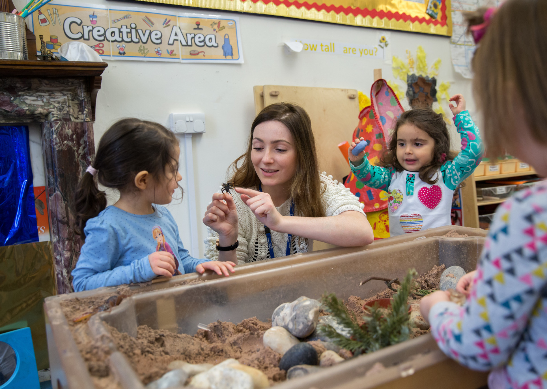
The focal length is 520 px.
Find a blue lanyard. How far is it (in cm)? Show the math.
Pixel: (269, 233)
Edges: (260, 184), (274, 257)
Span in the image = √((274 - 260)² + (257 - 184)²) = 74 px
Real span ≈ 20.5 cm
Depth = focal length × real span / span in the image = 520 × 20.5 / 74 = 144.1 cm
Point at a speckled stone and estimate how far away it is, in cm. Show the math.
Pixel: (297, 316)
Edges: (272, 321), (318, 312)
Span in the image = √((318 - 272)² + (321 - 312)²) = 47 px
Real span ≈ 8.9 cm
Depth = focal length × real span / span in the image = 520 × 8.9 / 47 = 98.5 cm
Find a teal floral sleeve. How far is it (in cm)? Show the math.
Pixel: (466, 153)
Edges: (454, 189), (468, 111)
Span in the image = √((468 - 454)² + (189 - 111)²) = 79 px
Real span ≈ 24.9 cm
Depth = focal length × real span / span in the image = 520 × 24.9 / 79 = 163.9 cm
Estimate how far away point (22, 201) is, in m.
1.678
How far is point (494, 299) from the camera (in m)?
0.688
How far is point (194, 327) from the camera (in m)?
1.009
